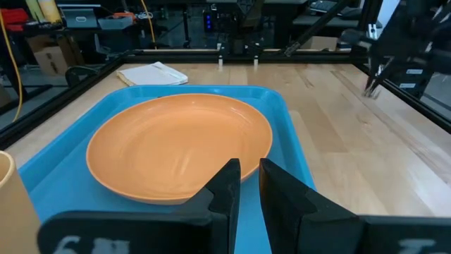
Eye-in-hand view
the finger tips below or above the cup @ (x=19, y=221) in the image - above
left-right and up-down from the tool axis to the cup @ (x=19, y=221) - 15.5 cm left, then 5.8 cm down
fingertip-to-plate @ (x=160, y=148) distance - 26.2 cm
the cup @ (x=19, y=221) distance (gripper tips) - 16.8 cm
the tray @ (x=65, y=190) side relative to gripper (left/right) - left
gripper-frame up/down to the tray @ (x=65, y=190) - 11.1 cm down
